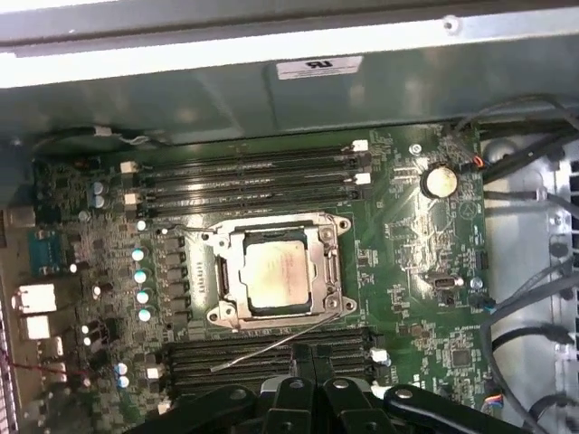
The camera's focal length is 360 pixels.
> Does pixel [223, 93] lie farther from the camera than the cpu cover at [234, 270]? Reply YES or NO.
NO
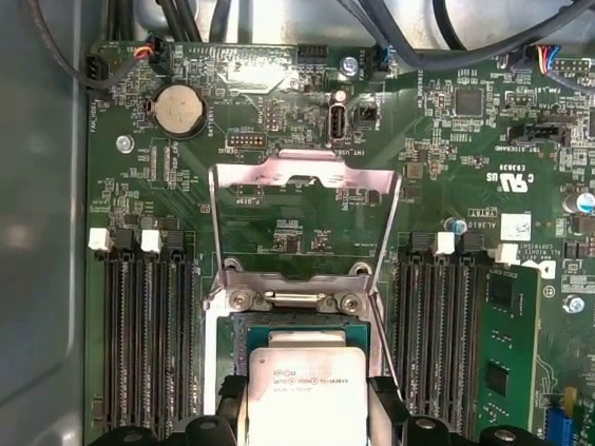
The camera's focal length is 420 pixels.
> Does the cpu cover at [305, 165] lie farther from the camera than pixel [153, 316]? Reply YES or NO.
NO
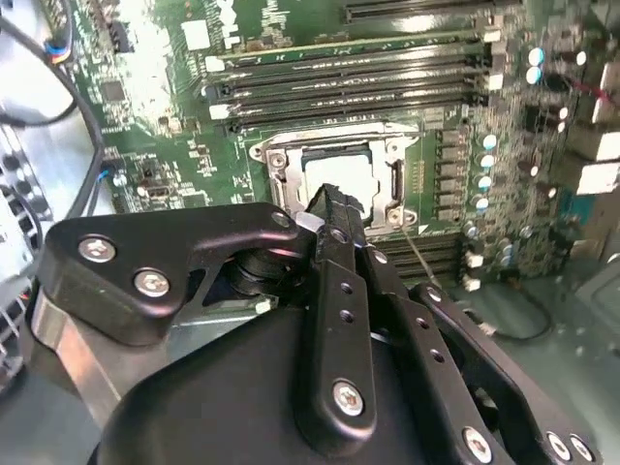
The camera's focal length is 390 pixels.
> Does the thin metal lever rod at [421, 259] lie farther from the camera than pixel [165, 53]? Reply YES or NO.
YES
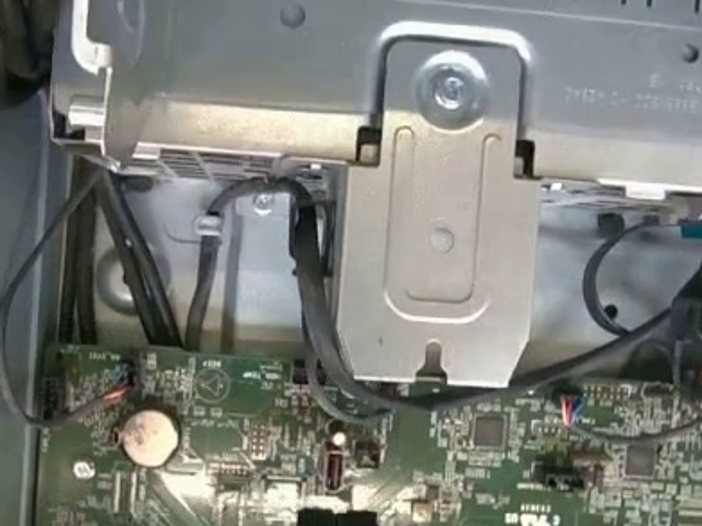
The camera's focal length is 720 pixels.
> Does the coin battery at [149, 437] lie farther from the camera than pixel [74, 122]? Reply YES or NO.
YES
